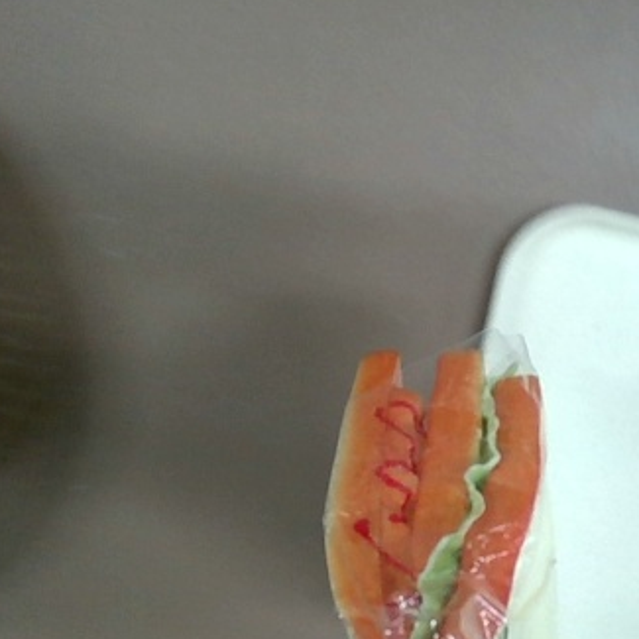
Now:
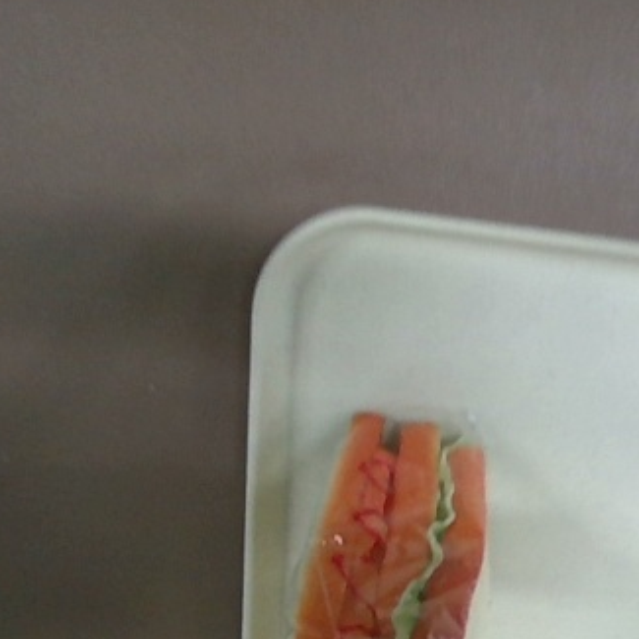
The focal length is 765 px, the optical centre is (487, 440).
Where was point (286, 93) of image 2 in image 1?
[545, 119]
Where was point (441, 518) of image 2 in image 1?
moved
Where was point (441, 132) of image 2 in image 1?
out of view
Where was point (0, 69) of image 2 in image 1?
[345, 82]
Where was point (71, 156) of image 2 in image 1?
[384, 147]
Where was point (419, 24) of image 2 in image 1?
out of view
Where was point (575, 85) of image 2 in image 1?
out of view
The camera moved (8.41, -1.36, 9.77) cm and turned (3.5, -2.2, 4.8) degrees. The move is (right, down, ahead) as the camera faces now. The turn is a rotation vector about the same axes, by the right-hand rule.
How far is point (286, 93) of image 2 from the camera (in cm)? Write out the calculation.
Same point in image 1: (545, 119)
Lens distortion: small
With the camera's turn undone = (545, 119) rotated by (-3.5, 2.2, -4.8) degrees = (548, 167)
Parallax in x = 548 - 286 = 262 px
Pixels from centre = 548 - 487 = 61 px
Depth = (focal length · move right - pixels from centre · move ahead) / parallax = (765 · 8.41 - 61 · 9.77) / 262 = (6433.65 - 595.97) / 262 = 5837.68 / 262 = 22.3 cm
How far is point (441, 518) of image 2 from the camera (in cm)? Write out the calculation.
Same point in image 1: it moved, so can't triangulate
Estimated depth ≈ 21.3 cm
